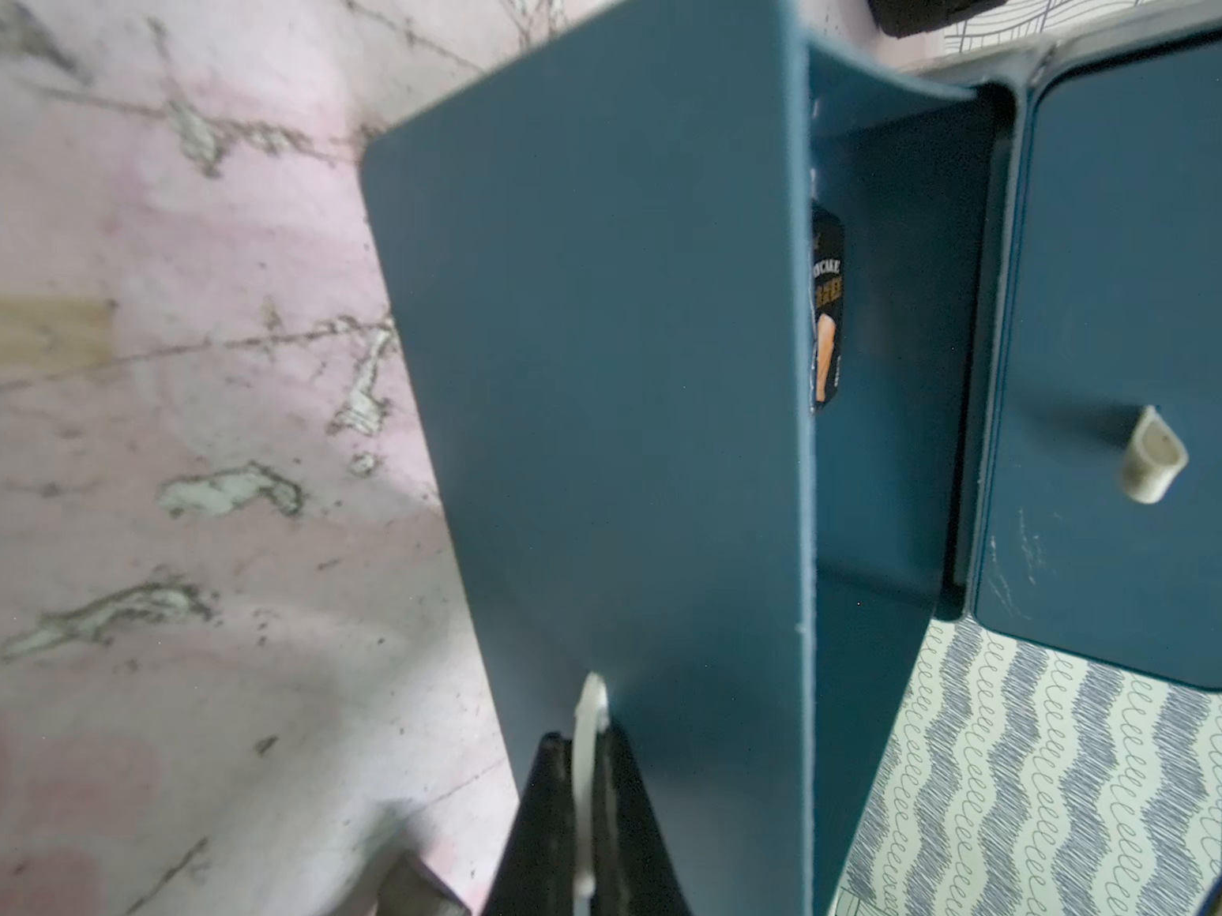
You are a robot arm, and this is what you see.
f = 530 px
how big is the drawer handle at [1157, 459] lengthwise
22 millimetres
